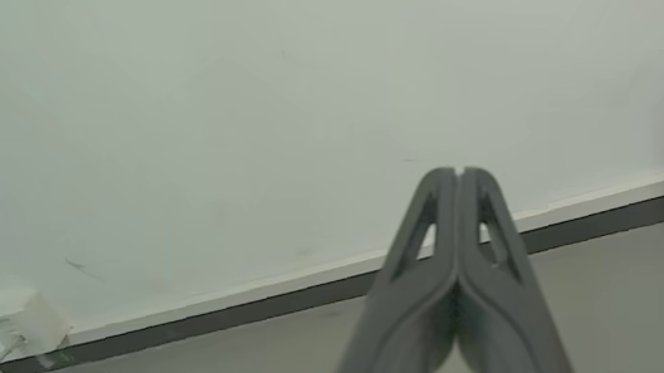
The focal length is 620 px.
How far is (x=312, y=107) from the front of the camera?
75.6 centimetres

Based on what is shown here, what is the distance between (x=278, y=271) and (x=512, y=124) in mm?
414

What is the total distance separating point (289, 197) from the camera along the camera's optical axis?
84.4 cm

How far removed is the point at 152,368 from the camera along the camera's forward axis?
103.3cm

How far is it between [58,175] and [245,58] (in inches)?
13.43

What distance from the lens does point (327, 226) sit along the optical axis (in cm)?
85.9

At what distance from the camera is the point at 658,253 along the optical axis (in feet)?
2.269

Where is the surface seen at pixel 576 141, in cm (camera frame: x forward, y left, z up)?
(69.4, -28.9, 5.3)

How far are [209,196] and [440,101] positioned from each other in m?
0.349

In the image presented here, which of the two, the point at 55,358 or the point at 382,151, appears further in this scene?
the point at 55,358

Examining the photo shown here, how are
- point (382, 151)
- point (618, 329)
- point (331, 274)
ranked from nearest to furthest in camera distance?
1. point (618, 329)
2. point (382, 151)
3. point (331, 274)

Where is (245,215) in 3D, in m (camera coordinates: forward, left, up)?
(0.880, 0.112, -0.038)

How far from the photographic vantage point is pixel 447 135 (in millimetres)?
731

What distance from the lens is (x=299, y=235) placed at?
34.68 inches

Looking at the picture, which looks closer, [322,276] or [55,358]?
[322,276]

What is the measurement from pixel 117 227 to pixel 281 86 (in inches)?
13.97

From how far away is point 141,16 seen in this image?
2.432ft

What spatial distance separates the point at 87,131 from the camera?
85.7 cm

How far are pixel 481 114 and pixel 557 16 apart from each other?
0.482ft

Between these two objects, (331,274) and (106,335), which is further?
(106,335)

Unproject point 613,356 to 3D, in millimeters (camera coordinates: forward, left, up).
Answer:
(625, -299, -185)

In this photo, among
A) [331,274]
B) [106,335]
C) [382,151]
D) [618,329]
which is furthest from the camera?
[106,335]

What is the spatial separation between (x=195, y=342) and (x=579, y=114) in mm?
690
